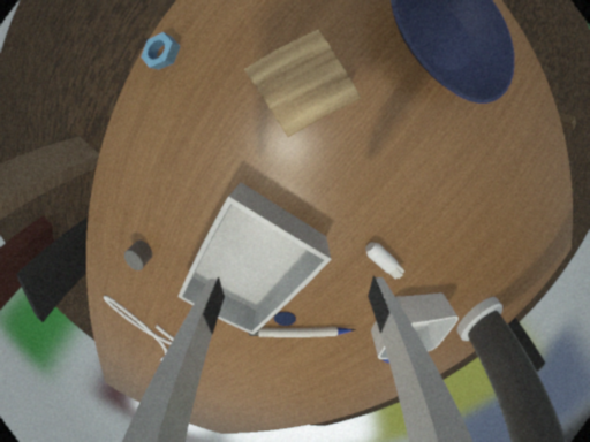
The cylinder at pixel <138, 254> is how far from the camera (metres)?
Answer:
about 0.178 metres
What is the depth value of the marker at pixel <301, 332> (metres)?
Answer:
about 0.236 metres
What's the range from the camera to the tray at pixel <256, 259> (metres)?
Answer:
about 0.195 metres
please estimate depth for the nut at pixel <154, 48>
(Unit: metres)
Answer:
about 0.109 metres
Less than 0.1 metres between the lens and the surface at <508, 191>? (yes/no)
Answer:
no
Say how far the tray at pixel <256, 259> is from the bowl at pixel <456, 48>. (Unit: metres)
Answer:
about 0.259 metres
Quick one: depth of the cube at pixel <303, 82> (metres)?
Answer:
about 0.096 metres
